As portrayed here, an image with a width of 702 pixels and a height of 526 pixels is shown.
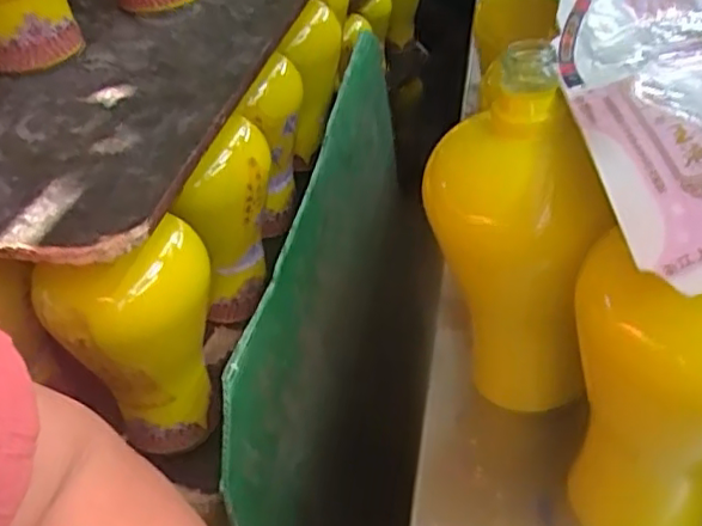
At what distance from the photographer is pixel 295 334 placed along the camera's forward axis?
22.73 inches

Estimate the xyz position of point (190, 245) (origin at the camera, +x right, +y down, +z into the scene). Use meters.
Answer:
(-0.103, -0.011, 0.477)

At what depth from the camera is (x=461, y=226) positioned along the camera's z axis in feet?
1.250

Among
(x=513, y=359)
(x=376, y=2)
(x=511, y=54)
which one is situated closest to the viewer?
(x=511, y=54)

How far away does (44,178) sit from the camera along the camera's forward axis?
407 millimetres

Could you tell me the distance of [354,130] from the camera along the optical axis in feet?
2.567

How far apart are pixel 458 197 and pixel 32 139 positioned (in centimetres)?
25.7

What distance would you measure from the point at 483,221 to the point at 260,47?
0.786 feet

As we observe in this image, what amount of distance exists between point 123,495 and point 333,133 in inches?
19.72

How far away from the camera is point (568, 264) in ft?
1.222

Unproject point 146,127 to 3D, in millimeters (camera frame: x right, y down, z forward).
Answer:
(-123, -82, 447)

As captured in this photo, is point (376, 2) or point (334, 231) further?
point (376, 2)

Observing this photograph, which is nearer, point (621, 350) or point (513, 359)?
point (621, 350)

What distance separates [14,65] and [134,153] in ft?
0.487

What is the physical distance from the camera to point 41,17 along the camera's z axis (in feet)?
1.613

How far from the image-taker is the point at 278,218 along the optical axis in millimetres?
723

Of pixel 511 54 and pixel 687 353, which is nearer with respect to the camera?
pixel 687 353

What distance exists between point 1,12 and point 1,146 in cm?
10.3

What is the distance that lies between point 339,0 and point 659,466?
62.7cm

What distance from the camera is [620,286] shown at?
311 mm

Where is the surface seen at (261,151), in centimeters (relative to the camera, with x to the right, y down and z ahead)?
(-6.8, -8.4, 55.9)

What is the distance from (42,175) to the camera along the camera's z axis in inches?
16.18

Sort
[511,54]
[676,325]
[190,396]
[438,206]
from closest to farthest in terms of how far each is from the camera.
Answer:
[676,325], [511,54], [438,206], [190,396]
